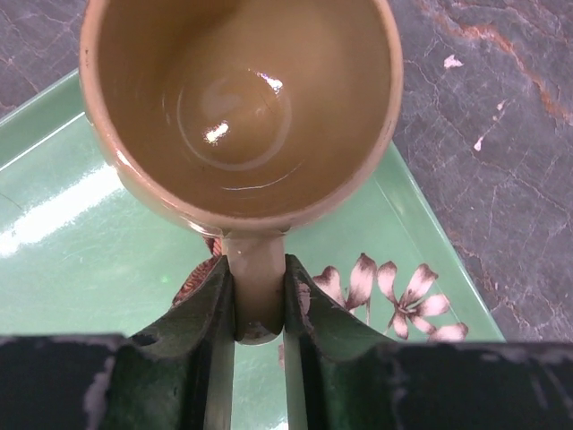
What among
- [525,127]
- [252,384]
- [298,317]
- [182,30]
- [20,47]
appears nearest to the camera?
[298,317]

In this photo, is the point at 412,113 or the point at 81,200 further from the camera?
the point at 412,113

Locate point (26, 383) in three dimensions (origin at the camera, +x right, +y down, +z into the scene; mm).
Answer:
(-22, 14, 31)

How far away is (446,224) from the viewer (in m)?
0.225

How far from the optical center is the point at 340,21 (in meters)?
0.124

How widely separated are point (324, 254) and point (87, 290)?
12.1cm

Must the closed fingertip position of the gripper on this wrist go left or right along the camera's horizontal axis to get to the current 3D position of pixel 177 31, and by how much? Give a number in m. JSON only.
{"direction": "left", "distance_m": 0.026}

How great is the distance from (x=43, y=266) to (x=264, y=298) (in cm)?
13.0

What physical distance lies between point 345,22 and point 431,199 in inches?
4.97

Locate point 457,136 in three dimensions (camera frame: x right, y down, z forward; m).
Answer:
(0.094, -0.043, 0.219)

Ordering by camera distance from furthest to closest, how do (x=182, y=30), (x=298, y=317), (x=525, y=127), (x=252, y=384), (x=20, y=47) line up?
(x=525, y=127)
(x=252, y=384)
(x=20, y=47)
(x=182, y=30)
(x=298, y=317)

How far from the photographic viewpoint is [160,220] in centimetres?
18.7

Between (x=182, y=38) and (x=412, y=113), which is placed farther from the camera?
(x=412, y=113)

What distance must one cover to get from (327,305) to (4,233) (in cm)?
16.2

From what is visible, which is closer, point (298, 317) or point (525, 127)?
point (298, 317)

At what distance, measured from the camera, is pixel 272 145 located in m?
0.153

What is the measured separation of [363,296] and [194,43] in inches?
5.98

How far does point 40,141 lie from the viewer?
170 mm

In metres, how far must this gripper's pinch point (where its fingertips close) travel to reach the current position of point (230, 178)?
0.035

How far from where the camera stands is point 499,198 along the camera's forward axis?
0.230 metres

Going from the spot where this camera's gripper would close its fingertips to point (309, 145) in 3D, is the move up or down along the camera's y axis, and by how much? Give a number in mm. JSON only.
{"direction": "up", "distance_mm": 45}

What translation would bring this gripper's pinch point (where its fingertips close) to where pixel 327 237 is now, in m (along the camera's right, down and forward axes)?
(0.032, -0.007, 0.058)

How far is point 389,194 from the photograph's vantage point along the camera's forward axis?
210mm

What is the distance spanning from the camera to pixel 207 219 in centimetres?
9.8

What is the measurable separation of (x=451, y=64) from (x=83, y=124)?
19.1 cm

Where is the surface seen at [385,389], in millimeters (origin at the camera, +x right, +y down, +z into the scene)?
(8, 14, 32)

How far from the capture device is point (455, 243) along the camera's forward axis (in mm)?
228
